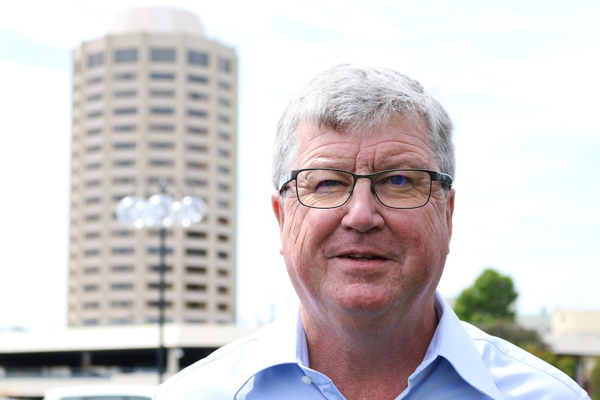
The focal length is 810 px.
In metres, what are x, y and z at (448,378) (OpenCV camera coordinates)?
(0.37, 0.44, 2.01)

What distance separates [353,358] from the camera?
2010mm

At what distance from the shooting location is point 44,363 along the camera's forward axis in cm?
6400

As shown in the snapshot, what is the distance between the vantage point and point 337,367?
204 centimetres

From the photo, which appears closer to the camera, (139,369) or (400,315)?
(400,315)

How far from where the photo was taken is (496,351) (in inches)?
84.6

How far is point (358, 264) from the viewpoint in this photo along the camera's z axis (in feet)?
6.11

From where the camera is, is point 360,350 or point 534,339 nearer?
point 360,350

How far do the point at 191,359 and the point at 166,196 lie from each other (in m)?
43.9

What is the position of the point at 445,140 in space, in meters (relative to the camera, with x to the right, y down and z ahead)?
(0.37, -0.15, 2.04)

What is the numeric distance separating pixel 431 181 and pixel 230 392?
2.42ft

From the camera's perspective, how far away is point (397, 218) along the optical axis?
6.13ft

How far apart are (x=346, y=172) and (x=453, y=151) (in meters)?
0.35

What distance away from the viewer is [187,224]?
610 inches

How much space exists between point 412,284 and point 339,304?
177 millimetres

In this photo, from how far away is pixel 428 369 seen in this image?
1.99 m

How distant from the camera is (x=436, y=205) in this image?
1.96 metres

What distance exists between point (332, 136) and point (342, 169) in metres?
0.08

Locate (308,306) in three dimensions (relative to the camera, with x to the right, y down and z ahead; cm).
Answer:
(2, 27, 203)

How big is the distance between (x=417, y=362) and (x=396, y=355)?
0.07m

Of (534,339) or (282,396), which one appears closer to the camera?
(282,396)
